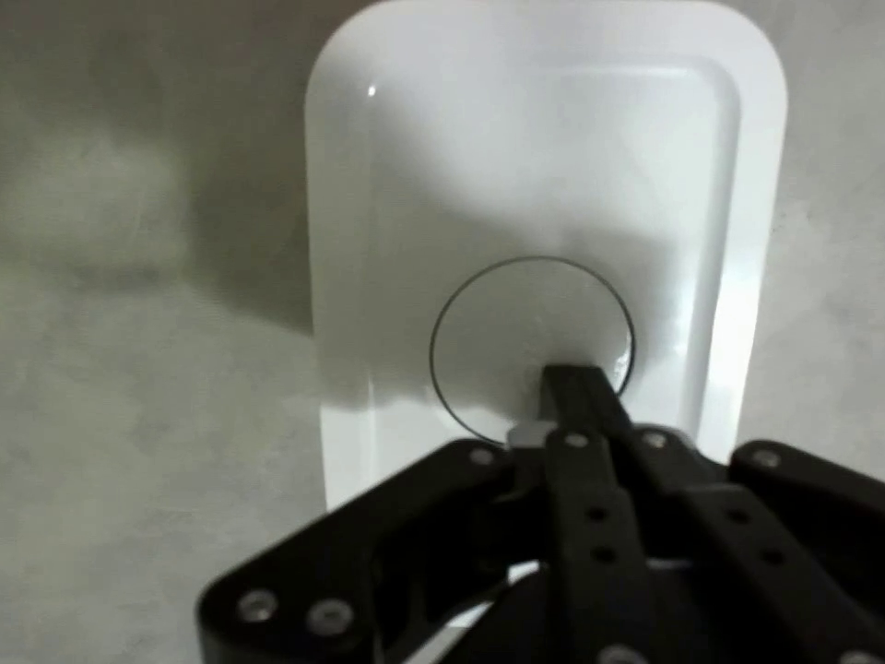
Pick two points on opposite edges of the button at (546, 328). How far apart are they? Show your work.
Real size: about 5.4 cm
Opposite edges: (431, 382), (619, 296)
Apparent size = sqrt((619 - 431)^2 + (382 - 296)^2) = 207 px
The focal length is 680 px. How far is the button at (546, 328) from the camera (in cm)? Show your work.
Depth = focal length * real size / apparent size = 680 * 5.4 / 207 = 17.7 cm
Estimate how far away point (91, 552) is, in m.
0.371
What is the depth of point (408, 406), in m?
0.184
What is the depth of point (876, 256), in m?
0.327
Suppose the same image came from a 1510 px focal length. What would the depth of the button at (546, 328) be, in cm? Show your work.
Depth = focal length * real size / apparent size = 1510 * 5.4 / 207 = 39.4 cm
